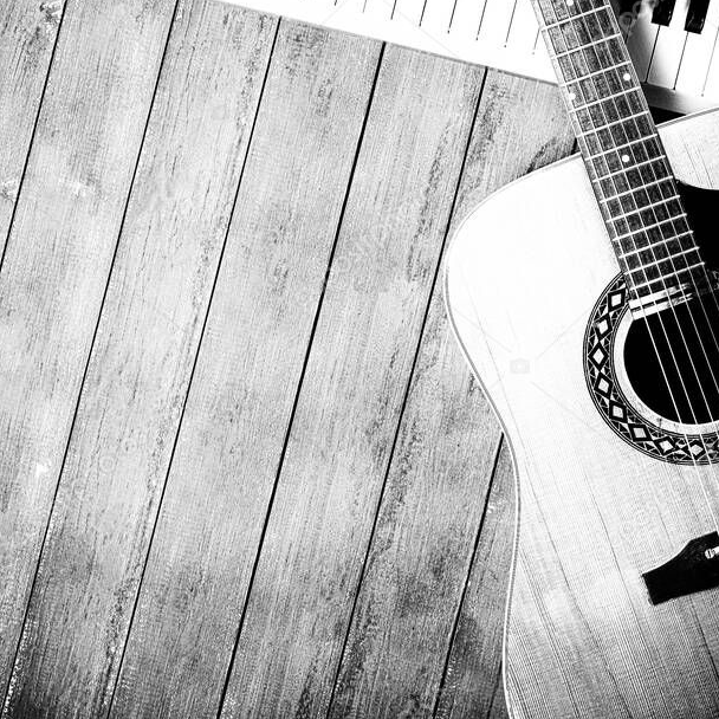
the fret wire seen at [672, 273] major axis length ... 5.0 centimeters
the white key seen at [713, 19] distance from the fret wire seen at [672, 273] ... 21.2 centimeters
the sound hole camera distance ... 69.6 centimeters
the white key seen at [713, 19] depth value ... 73.8 centimeters
